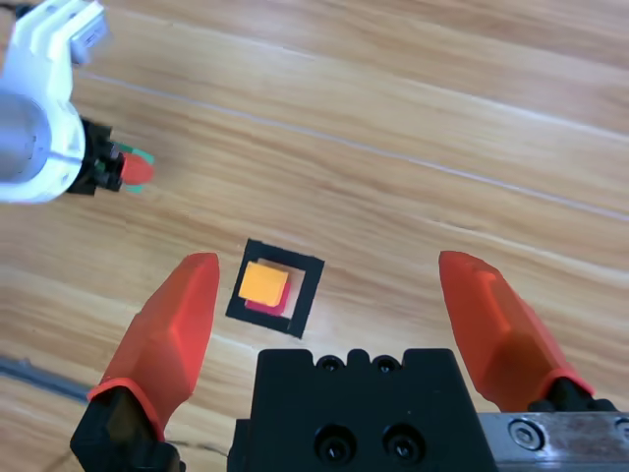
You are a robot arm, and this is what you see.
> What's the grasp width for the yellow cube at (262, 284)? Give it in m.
0.044
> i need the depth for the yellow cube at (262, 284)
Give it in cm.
40.9
